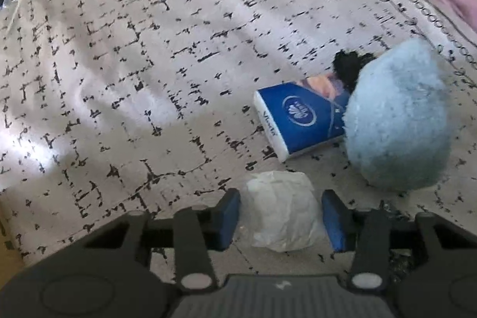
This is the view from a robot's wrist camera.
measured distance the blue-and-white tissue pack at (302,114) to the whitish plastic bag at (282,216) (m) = 0.08
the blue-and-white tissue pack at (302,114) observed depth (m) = 0.20
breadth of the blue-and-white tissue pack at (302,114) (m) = 0.05
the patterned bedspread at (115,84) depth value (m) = 0.21
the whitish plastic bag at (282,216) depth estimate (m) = 0.14
